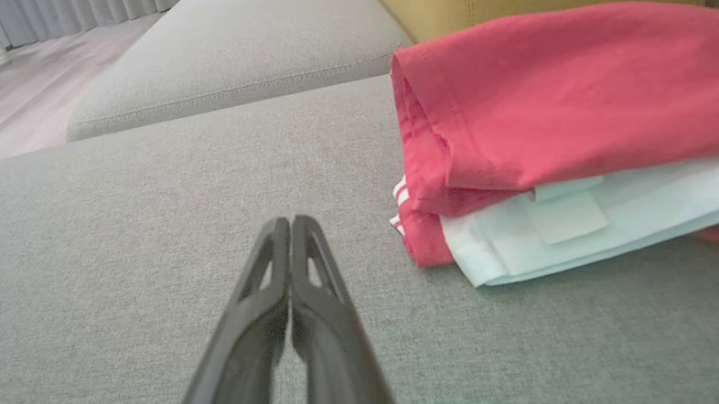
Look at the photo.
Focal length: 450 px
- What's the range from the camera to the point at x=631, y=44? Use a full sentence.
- The range from the camera to the point at x=631, y=44 is 0.218 m.
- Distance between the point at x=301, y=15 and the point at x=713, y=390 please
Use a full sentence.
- The distance from the point at x=301, y=15 to the point at x=713, y=390 is 0.723 m.
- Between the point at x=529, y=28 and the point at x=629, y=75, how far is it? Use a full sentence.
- The direct distance between the point at x=629, y=75 and the point at x=529, y=28 works out to 0.048 m.
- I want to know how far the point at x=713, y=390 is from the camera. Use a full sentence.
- The point at x=713, y=390 sits 0.168 m from the camera.
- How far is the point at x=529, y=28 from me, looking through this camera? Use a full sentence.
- The depth of the point at x=529, y=28 is 0.228 m.
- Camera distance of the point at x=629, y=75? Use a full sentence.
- From where the picture was taken, the point at x=629, y=75 is about 0.209 m away.
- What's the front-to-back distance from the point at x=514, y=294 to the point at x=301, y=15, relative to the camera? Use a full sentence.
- The depth gap between the point at x=514, y=294 and the farther point at x=301, y=15 is 0.543 m.
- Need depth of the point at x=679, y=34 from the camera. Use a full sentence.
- The camera sees the point at x=679, y=34 at a depth of 0.212 m.
